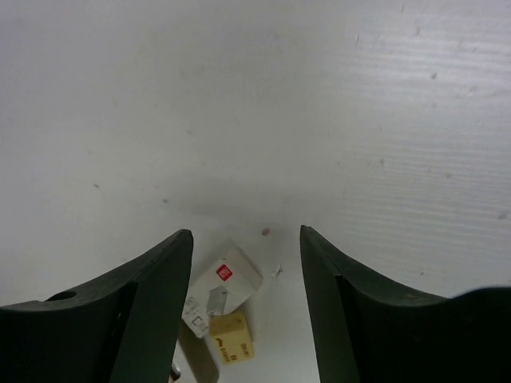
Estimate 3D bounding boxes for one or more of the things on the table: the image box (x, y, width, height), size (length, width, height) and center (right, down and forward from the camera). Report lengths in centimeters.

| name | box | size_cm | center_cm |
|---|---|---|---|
| small yellow box | [209, 311, 45, 54] | [3.2, 2.3, 2.5] | [-1.2, 9.0, 19.9] |

